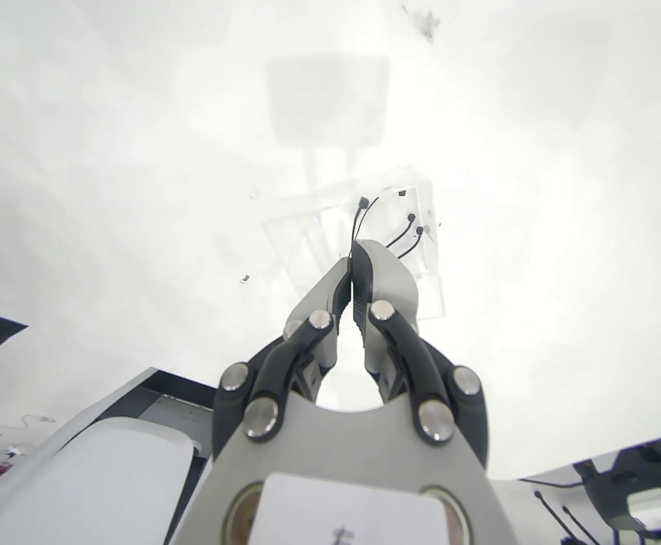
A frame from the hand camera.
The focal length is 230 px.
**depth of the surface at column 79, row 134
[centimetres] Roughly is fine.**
Somewhere near 15 centimetres.

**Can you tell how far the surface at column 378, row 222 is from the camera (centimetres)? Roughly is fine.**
I'd say 16 centimetres.

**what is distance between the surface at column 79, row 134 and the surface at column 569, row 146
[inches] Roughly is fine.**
My estimate is 12 inches.

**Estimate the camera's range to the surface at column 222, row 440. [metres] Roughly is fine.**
0.06 metres or so.

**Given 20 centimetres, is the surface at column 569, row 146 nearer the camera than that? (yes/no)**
yes

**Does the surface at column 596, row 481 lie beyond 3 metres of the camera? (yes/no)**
no

